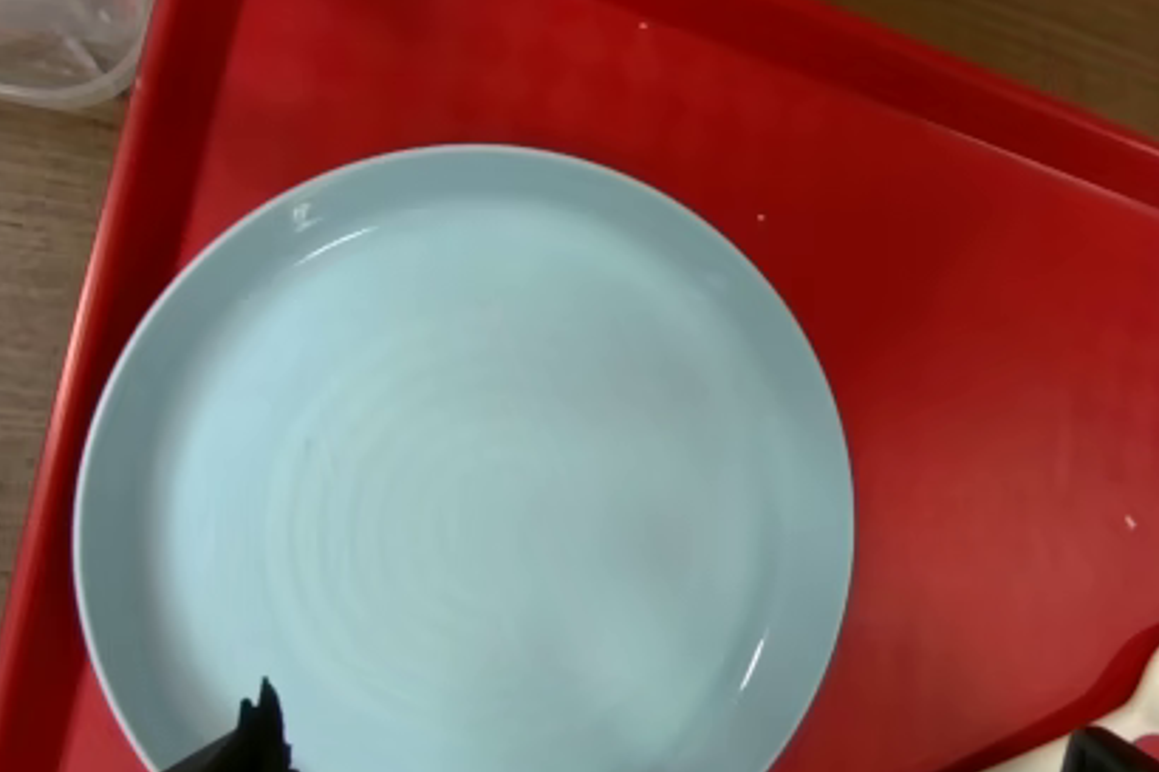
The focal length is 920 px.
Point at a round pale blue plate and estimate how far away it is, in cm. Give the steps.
Position in the image: (467, 516)
Opposite edges: (171, 288), (768, 768)
Apparent size = √((768 - 171)² + (768 - 288)²) = 766 px
True size ≈ 18.6 cm
Depth = focal length × true size / apparent size = 920 × 18.6 / 766 = 22.3 cm
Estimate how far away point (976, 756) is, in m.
0.288
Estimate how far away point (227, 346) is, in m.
0.215
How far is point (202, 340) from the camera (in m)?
0.210
